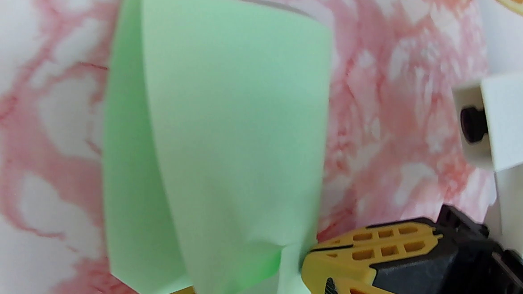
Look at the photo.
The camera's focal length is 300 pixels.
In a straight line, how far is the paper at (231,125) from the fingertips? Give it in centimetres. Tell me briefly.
roughly 5.7 cm
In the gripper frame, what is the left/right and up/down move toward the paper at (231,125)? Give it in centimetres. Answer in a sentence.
Move the gripper 1.0 cm to the left and 3.6 cm up.
